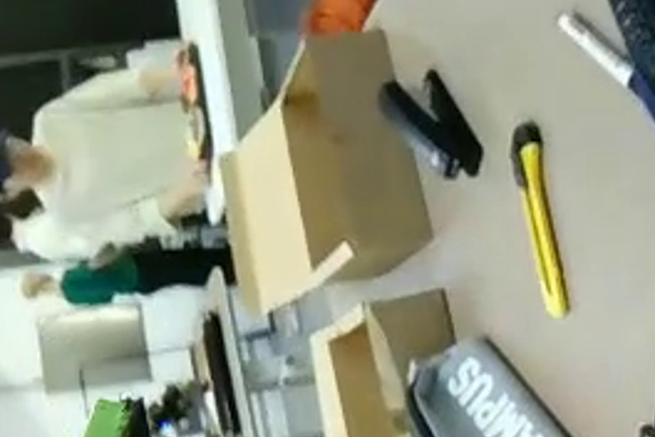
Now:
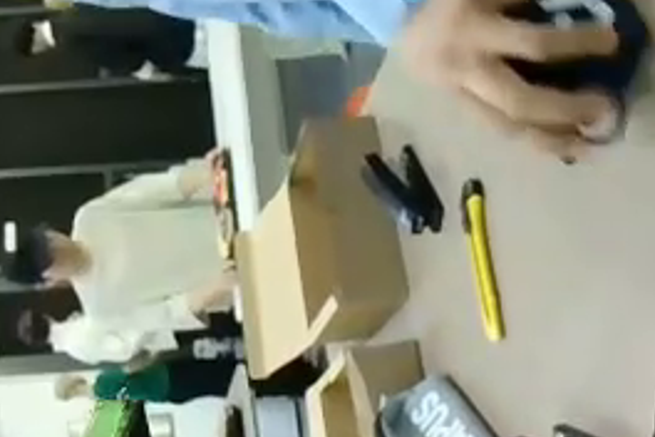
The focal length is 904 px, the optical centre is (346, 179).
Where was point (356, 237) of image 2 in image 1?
[368, 171]
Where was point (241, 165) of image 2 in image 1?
[211, 59]
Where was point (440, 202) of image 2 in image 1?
[478, 143]
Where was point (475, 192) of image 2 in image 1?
[530, 140]
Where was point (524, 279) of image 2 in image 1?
[599, 252]
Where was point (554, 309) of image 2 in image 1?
[641, 294]
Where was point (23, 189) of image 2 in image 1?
out of view
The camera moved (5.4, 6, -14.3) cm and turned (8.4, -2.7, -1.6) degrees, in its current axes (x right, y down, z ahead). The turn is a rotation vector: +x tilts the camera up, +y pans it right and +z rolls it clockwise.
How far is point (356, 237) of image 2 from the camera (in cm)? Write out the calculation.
In image 1: (368, 171)
Lens distortion: small
Without the rotation = (368, 171) rotated by (-8.4, 2.7, 1.6) degrees = (410, 306)
Disparity in y = 306 - 237 = 69 px
Pixels from centre = 306 - 179 = 127 px
Depth = (focal length * move down - pixels from centre * move ahead) / disparity = (904 * 6 - 127 * (-14.3)) / 69 = (5424 - (-1816.1)) / 69 = 7240.1 / 69 = 104.9 cm
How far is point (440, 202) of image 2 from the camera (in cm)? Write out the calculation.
In image 1: (478, 143)
Lens distortion: small
Without the rotation = (478, 143) rotated by (-8.4, 2.7, 1.6) degrees = (522, 281)
Disparity in x = 522 - 440 = 82 px
Pixels from centre = 522 - 346 = 176 px
Depth = (focal length * move right - pixels from centre * move ahead) / disparity = (904 * 5.4 - 176 * (-14.3)) / 82 = (4881.6 - (-2516.8)) / 82 = 7398.4 / 82 = 90.2 cm
